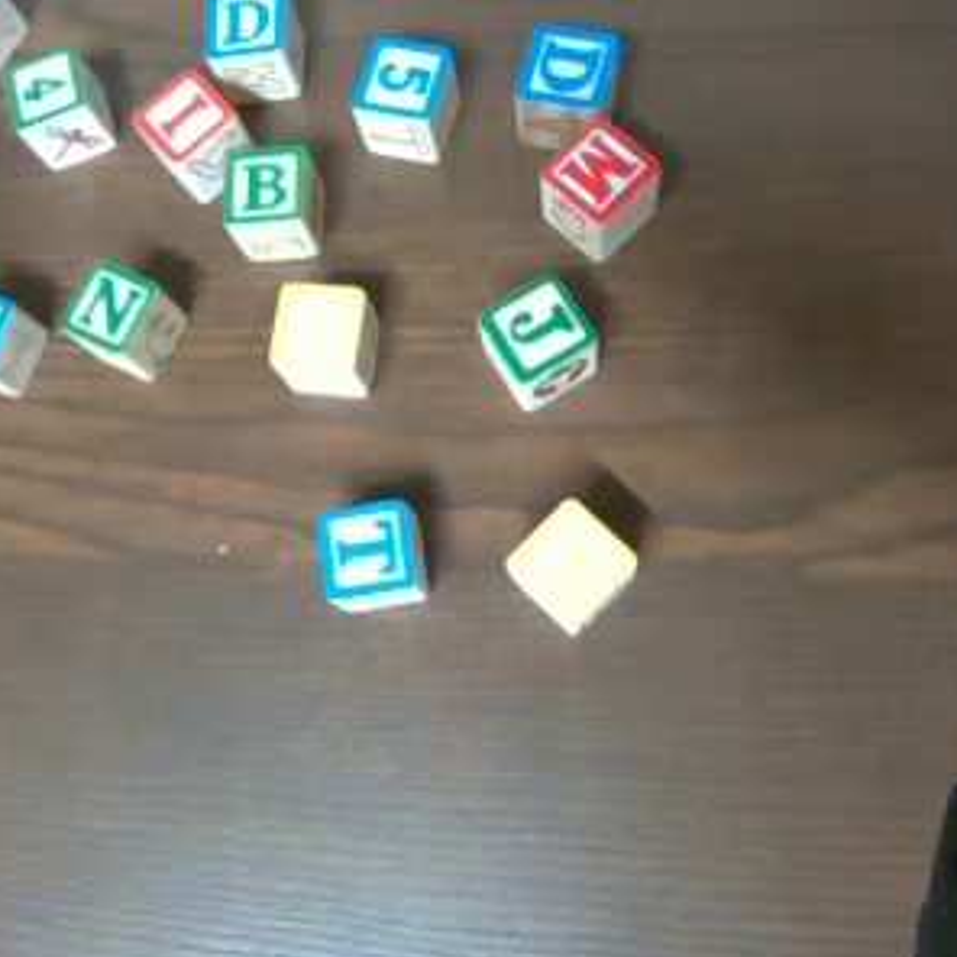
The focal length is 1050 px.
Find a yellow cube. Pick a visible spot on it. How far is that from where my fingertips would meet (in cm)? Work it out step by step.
Where the fingertips would meet: pixel (366, 907), depth ≈ 9.5 cm
Yellow cube: pixel (324, 337), depth ≈ 35.9 cm
Forward = object depth − fingertip depth = 35.9 − 9.5 = 26.4 cm
Right of the fingertips ≈ -1.5 cm
Down from the fingertips ≈ -9.7 cm
Straight-line distance = √(forward² + right² + down²) = √(26.4² + (-1.5)² + (-9.7)²) = 28.2 cm
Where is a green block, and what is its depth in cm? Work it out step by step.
Position in the image: (266, 169)
Edges: (227, 185), (308, 185)
Size in the image = 308 − 227 = 81 px
Real size ≈ 3.0 cm
Depth = focal length × real size ÷ size in the image = 1050 × 3.0 ÷ 81 = 38.9 cm
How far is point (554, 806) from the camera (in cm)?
34.3
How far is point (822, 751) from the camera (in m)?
0.33
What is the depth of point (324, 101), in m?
0.41
